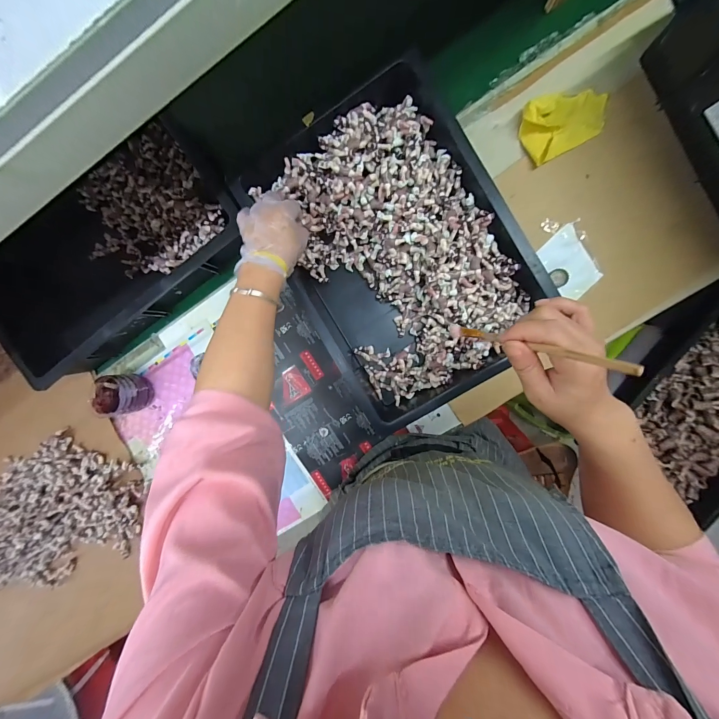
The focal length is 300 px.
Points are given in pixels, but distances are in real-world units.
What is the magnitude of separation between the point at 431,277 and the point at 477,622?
39.0 cm

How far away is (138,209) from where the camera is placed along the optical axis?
519mm

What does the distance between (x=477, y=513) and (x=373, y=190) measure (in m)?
0.439

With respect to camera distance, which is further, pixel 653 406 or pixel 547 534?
pixel 653 406

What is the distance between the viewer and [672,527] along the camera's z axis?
264 mm

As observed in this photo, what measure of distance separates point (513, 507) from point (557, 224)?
45.7cm

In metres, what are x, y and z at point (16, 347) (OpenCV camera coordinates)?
(-0.576, -0.021, 0.512)

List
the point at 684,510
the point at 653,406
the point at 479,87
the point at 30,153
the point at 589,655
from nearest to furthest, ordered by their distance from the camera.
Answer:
the point at 589,655 < the point at 30,153 < the point at 684,510 < the point at 479,87 < the point at 653,406

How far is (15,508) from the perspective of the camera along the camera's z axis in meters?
0.582

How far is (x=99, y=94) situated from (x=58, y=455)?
650 millimetres

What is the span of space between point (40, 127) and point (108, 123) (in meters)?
0.039

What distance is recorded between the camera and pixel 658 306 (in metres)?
0.480

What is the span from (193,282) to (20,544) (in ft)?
1.933

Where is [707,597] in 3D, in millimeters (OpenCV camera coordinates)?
(208, 142, 182)

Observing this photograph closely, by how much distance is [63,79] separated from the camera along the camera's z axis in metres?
0.188

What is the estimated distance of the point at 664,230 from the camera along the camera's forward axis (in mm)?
456

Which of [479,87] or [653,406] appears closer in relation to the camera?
[479,87]

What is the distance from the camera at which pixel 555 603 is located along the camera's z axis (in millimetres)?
185

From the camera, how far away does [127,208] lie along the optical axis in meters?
0.515

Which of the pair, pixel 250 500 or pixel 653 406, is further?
pixel 653 406

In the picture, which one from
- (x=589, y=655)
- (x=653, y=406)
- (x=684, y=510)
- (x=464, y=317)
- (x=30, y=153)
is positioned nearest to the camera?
(x=589, y=655)

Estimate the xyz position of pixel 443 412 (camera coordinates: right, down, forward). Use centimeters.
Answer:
(14.8, 9.3, 53.5)

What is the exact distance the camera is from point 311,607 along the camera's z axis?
19.1 centimetres
